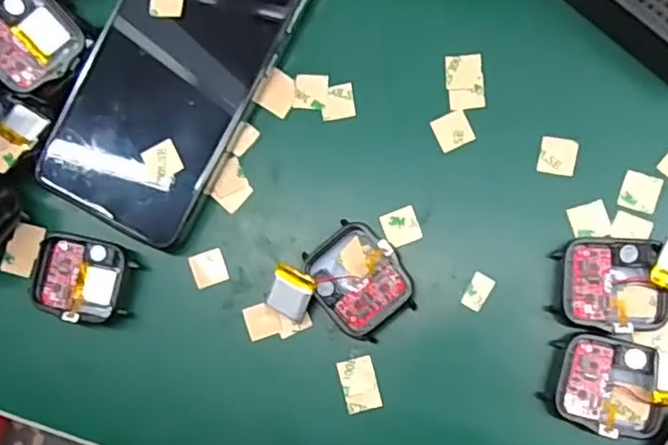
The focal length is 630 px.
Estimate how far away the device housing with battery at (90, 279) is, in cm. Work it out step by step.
Endpoints: (34, 268), (136, 269)
True size ≈ 4.7 cm
Size in pixels = sqrt((136 - 34)^2 + (269 - 268)^2) = 102 px
Distance = focal length * true size / size in pixels = 630 * 4.7 / 102 = 29.0 cm
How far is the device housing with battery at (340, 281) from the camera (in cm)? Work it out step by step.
Endpoints: (281, 316), (392, 245)
True size ≈ 5.7 cm
Size in pixels = sqrt((392 - 281)^2 + (316 - 245)^2) = 132 px
Distance = focal length * true size / size in pixels = 630 * 5.7 / 132 = 27.2 cm
